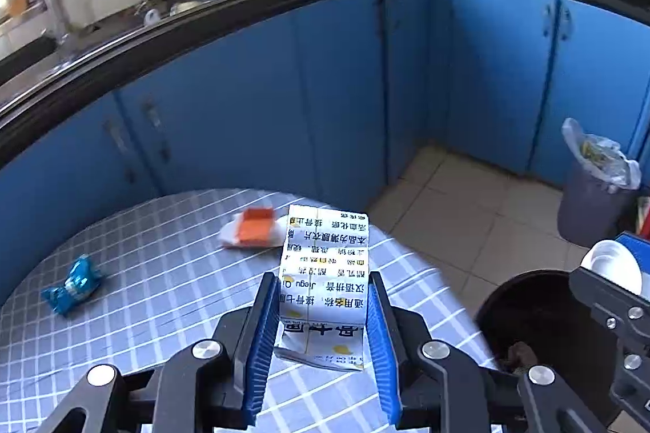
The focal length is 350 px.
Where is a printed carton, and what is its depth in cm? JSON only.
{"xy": [325, 285], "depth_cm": 11.1}
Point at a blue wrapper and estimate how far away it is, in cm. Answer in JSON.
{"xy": [74, 291], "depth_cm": 29.7}
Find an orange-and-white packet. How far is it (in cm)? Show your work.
Position in the image: (254, 228)
Edges: (252, 207), (252, 248)
Apparent size = 248 - 207 = 41 px
Real size ~ 4.0 cm
Distance = focal length * real size / apparent size = 350 * 4.0 / 41 = 34.1 cm
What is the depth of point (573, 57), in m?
0.84
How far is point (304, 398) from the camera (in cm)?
23.5
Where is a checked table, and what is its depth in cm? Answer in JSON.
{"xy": [61, 354], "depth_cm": 26.3}
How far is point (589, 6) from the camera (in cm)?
70.4
